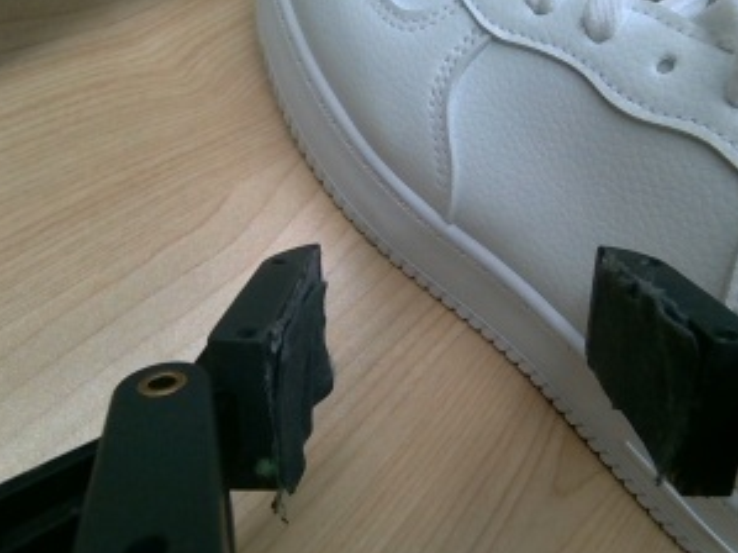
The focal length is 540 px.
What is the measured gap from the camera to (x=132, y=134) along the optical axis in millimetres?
167

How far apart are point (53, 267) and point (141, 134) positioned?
0.048 metres

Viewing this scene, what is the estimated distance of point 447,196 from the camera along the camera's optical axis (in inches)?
5.40

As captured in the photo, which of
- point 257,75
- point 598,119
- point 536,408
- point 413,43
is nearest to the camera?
point 598,119

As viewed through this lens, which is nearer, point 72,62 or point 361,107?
point 361,107

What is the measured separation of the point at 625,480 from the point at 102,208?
17.0cm

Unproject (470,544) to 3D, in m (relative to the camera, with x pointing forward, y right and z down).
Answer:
(0.139, 0.027, 0.071)

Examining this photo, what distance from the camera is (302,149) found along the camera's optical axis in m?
0.173

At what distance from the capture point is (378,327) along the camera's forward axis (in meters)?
0.159

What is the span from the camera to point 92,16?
18.2 cm

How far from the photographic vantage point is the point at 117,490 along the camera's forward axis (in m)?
0.055

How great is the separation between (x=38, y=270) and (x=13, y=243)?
0.034 ft

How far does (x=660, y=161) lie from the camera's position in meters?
0.104

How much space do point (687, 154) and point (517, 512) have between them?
102 mm

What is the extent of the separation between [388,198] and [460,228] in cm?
2.3

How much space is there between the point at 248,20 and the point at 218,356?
160mm

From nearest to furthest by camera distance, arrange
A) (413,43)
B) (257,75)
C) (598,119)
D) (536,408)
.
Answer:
(598,119)
(413,43)
(536,408)
(257,75)

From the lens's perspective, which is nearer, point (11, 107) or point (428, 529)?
point (428, 529)

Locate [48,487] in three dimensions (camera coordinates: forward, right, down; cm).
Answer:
(6.7, -3.9, 2.6)

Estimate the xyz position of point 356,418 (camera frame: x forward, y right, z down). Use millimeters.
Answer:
(147, -3, 39)

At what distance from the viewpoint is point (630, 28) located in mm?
109

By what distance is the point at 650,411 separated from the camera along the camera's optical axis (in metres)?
0.078

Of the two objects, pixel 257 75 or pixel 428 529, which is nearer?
pixel 428 529
